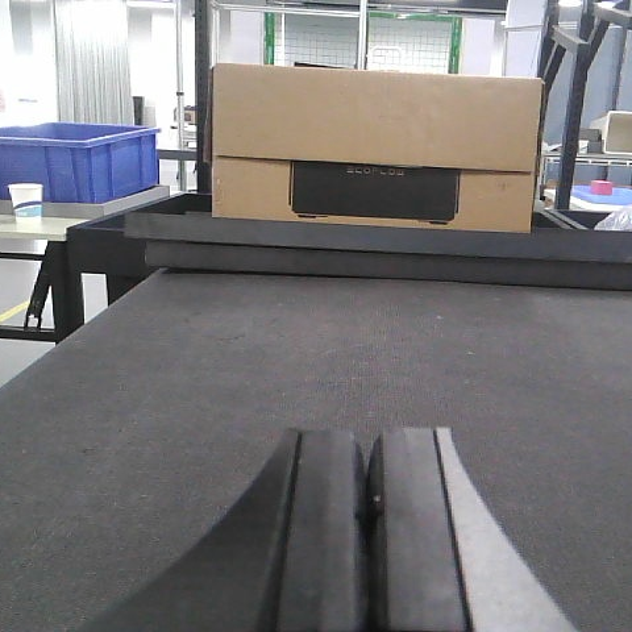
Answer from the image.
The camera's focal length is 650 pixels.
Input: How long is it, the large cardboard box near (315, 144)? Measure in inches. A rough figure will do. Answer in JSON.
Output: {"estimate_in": 18}
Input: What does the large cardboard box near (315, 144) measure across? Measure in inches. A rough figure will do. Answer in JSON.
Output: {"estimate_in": 8}
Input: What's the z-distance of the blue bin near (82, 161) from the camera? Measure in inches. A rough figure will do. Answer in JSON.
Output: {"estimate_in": 53}
